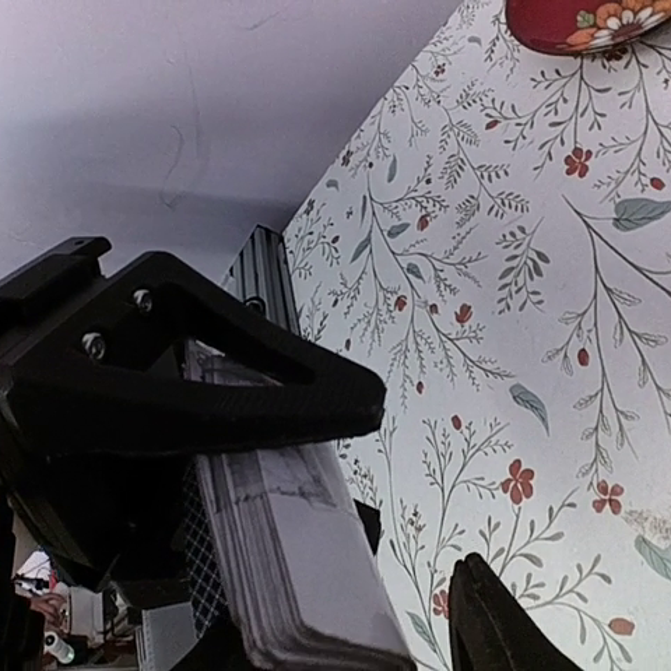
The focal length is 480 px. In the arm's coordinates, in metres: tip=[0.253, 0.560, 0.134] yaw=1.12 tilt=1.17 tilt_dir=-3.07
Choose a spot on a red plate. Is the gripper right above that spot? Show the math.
Red plate: pixel (550, 27)
Going straight down, the gripper lands at: (605, 547)
Gap right in the image ~ 0.061 m, ignoring height (the point only appears left of the landing spot because of the viewpoint)
Gap up in the image ~ 0.280 m
Image right, in the arm's axes = (cos(yaw), sin(yaw)) = (cos(1.12), sin(1.12)) = (0.436, 0.900)
Image up, in the arm's axes = (-sin(yaw), cos(yaw)) = (-0.900, 0.436)
Move = gap right * image right + gap up * image up = 0.061 * (0.436, 0.900) + 0.280 * (-0.900, 0.436) = (-0.225, 0.177) m
New position = tip + move = (0.253, 0.560) + (-0.225, 0.177) = (0.028, 0.737) m
Distance to move = sqrt((-0.225)**2 + 0.177**2) = 0.286 m
Lined up (within 0.02 m)? 0.286 >= 0.02, so no
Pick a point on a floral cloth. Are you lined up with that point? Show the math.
Floral cloth: pixel (559, 245)
Going straight down, the gripper lands at: (605, 547)
Gap right in the image ~ 0.008 m, ignoring height (the point only appears left of the landing spot because of the viewpoint)
Gap up in the image ~ 0.143 m
Image right, in the arm's axes = (cos(yaw), sin(yaw)) = (cos(1.12), sin(1.12)) = (0.436, 0.900)
Image up, in the arm's axes = (-sin(yaw), cos(yaw)) = (-0.900, 0.436)
Move = gap right * image right + gap up * image up = 0.008 * (0.436, 0.900) + 0.143 * (-0.900, 0.436) = (-0.125, 0.070) m
New position = tip + move = (0.253, 0.560) + (-0.125, 0.070) = (0.128, 0.630) m
Distance to move = sqrt((-0.125)**2 + 0.070**2) = 0.143 m
Lined up (within 0.02 m)? 0.143 >= 0.02, so no
